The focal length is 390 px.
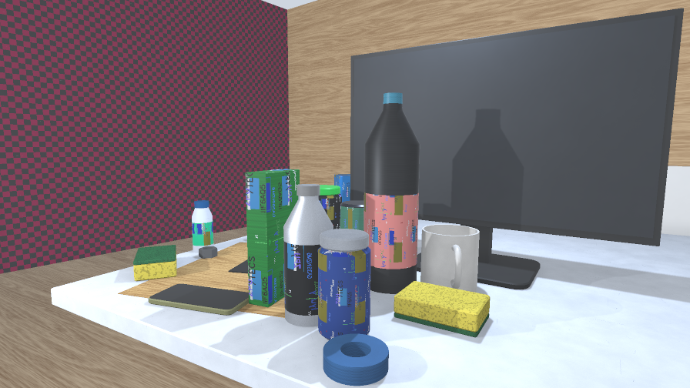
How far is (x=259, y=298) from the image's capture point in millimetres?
564

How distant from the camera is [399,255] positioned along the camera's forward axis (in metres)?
0.609

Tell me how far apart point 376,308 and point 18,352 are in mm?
1961

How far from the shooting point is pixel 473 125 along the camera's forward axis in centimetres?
72.3

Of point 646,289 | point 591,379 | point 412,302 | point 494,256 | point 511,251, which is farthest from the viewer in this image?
point 511,251

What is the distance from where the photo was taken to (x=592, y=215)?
63.4cm

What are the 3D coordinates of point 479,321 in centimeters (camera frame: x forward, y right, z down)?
(48.1, 16.4, 15.5)

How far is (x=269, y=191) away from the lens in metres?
0.548

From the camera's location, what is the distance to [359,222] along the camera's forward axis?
720 millimetres

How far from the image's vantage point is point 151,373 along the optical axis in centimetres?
157.6

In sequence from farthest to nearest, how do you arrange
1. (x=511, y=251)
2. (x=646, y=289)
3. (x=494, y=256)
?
(x=511, y=251)
(x=494, y=256)
(x=646, y=289)

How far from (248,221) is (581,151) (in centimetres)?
53.4

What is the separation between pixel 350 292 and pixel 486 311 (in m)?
0.194

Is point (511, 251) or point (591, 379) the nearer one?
point (591, 379)

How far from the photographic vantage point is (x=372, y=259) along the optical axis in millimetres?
622

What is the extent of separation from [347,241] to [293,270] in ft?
0.321

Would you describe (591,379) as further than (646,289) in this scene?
No

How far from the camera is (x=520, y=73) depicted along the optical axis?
0.671m

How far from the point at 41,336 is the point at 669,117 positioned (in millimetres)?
2450

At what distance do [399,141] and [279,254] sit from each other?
24.4 centimetres

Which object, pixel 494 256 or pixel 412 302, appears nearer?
pixel 412 302

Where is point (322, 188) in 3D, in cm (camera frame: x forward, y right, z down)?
(79.1, -4.6, -1.0)

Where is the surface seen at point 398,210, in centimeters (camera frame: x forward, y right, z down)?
(60.0, 8.1, 2.5)
